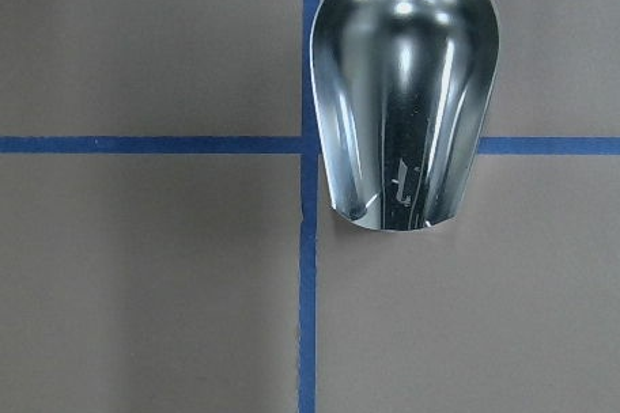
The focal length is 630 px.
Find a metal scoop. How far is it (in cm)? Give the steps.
Location: (405, 25)
Opposite edges: (312, 63), (495, 63)
Apparent span = 495 − 312 = 183 px
Actual span ≈ 9.5 cm
Distance from the camera = focal length × actual span / apparent span = 630 × 9.5 / 183 = 32.7 cm
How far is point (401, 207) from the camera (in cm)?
34.5
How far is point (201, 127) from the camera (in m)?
0.37
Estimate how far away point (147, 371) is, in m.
0.38
